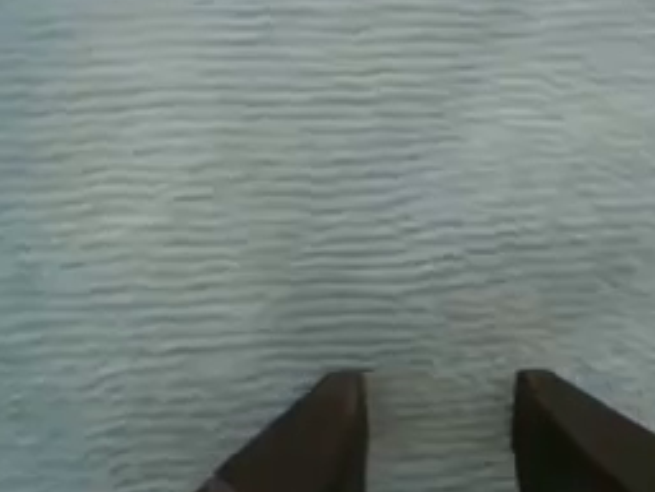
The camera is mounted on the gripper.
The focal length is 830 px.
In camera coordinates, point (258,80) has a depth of 11.9 centimeters.
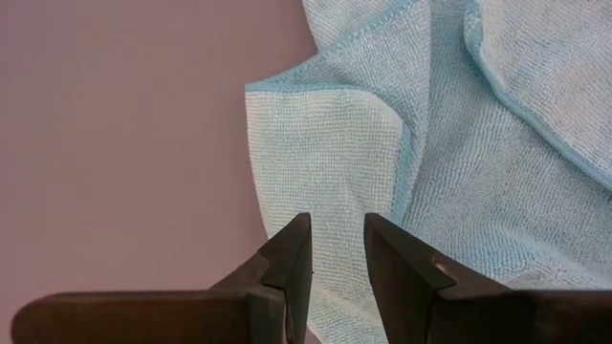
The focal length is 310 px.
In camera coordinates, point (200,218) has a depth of 18.1 centimeters.
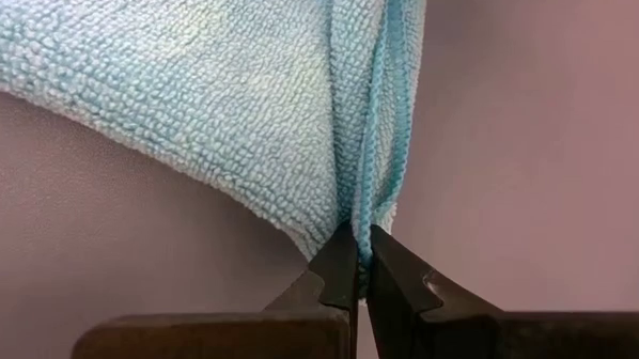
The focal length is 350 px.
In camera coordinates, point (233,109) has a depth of 9.7 centimeters.
